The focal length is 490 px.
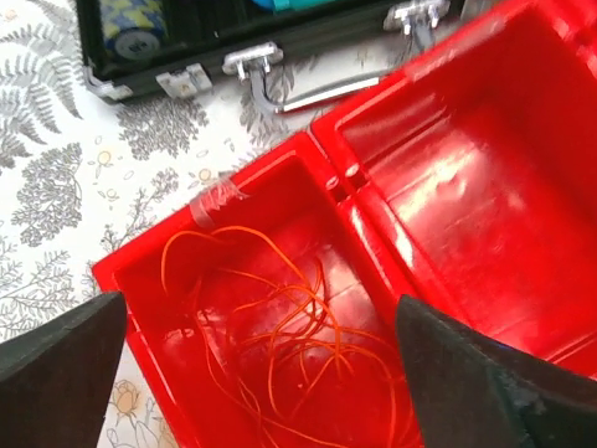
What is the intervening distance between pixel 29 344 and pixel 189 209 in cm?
12.9

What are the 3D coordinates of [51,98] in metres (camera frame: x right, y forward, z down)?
(-0.173, 0.333, -0.088)

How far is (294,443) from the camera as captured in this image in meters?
0.263

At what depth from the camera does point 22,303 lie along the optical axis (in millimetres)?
304

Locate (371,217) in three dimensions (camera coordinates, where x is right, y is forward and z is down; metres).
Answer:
(0.031, 0.210, -0.002)

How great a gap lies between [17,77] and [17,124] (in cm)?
3.6

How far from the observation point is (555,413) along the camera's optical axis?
0.070 meters

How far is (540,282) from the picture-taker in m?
0.269

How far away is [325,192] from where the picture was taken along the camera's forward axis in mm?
217

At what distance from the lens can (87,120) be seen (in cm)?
32.6

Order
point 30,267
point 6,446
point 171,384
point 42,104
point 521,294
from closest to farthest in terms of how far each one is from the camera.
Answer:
point 6,446, point 171,384, point 521,294, point 30,267, point 42,104

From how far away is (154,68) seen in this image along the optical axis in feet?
0.923

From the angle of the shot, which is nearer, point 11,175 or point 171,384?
point 171,384

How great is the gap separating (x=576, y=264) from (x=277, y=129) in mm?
186

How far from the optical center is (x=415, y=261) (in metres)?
0.204

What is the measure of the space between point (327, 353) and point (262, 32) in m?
0.185

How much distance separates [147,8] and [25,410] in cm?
26.5

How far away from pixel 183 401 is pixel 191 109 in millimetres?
190

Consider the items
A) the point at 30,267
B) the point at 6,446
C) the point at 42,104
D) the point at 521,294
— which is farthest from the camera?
the point at 42,104

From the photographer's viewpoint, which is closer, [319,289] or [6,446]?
[6,446]

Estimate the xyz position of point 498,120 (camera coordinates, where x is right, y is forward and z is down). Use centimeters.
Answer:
(11.4, 28.8, -5.9)

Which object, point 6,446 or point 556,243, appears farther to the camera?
point 556,243

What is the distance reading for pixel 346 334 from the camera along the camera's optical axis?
273mm
